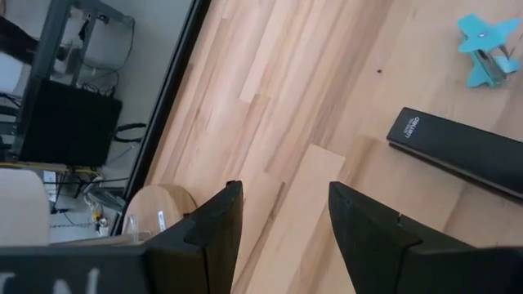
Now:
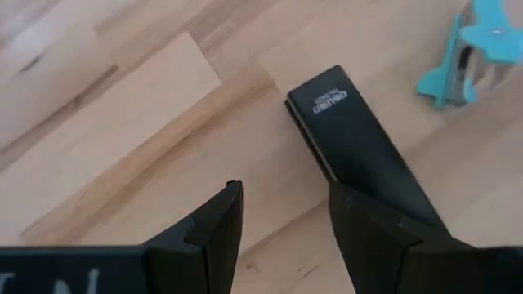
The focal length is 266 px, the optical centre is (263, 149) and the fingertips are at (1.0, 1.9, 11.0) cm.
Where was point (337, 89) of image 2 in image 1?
[412, 118]
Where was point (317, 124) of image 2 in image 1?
[414, 142]
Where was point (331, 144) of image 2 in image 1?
[438, 149]
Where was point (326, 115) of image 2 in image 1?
[415, 135]
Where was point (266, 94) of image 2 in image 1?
[375, 147]
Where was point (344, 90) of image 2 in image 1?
[416, 116]
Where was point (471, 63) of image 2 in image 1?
[487, 53]
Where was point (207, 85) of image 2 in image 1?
[338, 163]
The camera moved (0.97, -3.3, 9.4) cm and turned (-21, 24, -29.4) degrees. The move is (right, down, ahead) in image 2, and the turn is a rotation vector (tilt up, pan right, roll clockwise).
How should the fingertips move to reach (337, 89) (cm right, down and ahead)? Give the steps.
In image 1: (412, 118)
Lens distortion: small
Corrected for the turn = (412, 118) rotated by (21, -24, 29.4) degrees = (316, 73)
Parallax in x = 316 − 337 = -21 px
Pixels from centre = 316 − 263 = 53 px
Depth = (focal length × move right − pixels from centre × move ahead) ÷ parallax = (266 × 0.97 − 53 × 9.4) ÷ (-21) = (258.02 − 498.2) ÷ (-21) = -240.18 ÷ (-21) = 11.4 cm
Right of the camera = (x − centre x) × depth ÷ focal length = (337 − 263) × 11.4 ÷ 266 = 3.2 cm
Down from the camera = (y − centre y) × depth ÷ focal length = (89 − 149) × 11.4 ÷ 266 = -2.6 cm
From the fingertips = (right, down, depth) − fingertips = (3.2, -2.6, 11.4) − (1.0, 1.9, 11.0) = (2.2, -4.5, 0.4) cm
Between the fingers? no
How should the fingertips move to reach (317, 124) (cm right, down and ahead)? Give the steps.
In image 1: (414, 142)
Lens distortion: small
Corrected for the turn = (414, 142) rotated by (21, -24, 29.4) degrees = (304, 93)
Parallax in y = 93 − 124 = -31 px
Pixels from centre = 93 − 149 = -56 px
Depth = (focal length × move down − pixels from centre × move ahead) ÷ parallax = (266 × (-3.3) − (-56) × 9.4) ÷ (-31) = (-877.8 − (-526.4)) ÷ (-31) = -351.4 ÷ (-31) = 11.3 cm
Right of the camera = (x − centre x) × depth ÷ focal length = (317 − 263) × 11.3 ÷ 266 = 2.3 cm
Down from the camera = (y − centre y) × depth ÷ focal length = (124 − 149) × 11.3 ÷ 266 = -1.1 cm
From the fingertips = (right, down, depth) − fingertips = (2.3, -1.1, 11.3) − (1.0, 1.9, 11.0) = (1.3, -3.0, 0.3) cm
Between the fingers? no
